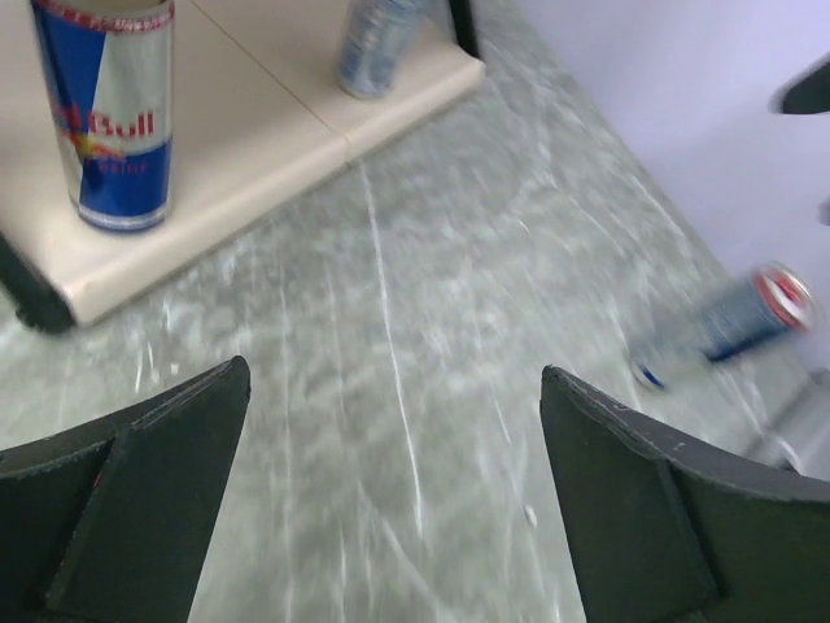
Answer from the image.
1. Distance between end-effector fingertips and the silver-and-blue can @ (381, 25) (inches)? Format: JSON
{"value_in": 13.2}
